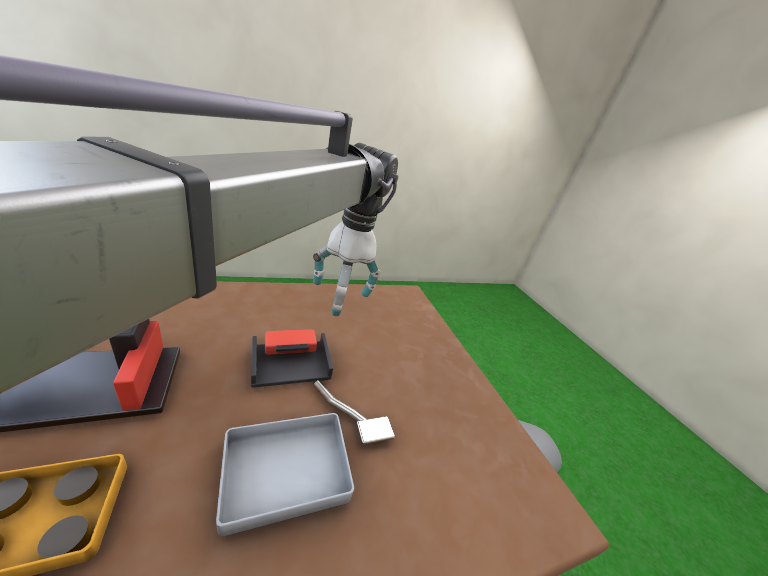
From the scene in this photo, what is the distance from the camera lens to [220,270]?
2094 mm

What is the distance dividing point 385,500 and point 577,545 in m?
0.279

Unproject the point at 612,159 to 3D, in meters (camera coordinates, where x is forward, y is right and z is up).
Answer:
(2.296, 1.747, 0.983)

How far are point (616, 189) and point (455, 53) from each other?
1.552 m

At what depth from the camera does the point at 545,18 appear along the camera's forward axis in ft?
6.119

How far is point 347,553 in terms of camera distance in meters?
0.359

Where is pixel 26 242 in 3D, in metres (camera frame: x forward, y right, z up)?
(0.107, -0.128, 0.016)

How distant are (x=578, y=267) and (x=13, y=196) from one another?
9.852ft

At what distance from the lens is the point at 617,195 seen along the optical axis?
2260 millimetres

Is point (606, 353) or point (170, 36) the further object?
point (606, 353)

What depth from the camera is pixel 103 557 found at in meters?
0.312

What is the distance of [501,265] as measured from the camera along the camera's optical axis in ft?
9.681

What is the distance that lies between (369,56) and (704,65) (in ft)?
6.678

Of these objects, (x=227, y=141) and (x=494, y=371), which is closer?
(x=227, y=141)

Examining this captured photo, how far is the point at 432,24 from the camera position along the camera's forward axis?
5.576 feet

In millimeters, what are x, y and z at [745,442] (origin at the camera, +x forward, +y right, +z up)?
(1650, 1986, -849)

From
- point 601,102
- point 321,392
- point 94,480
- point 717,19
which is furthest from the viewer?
point 601,102

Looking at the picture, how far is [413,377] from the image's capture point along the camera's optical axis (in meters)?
0.625

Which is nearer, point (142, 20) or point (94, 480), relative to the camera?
point (94, 480)

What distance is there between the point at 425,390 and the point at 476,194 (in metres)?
2.149

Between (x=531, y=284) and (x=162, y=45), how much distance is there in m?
3.141

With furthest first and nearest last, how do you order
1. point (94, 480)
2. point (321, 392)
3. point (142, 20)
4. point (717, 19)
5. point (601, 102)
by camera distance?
point (601, 102) → point (717, 19) → point (142, 20) → point (321, 392) → point (94, 480)

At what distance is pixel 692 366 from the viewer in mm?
1856
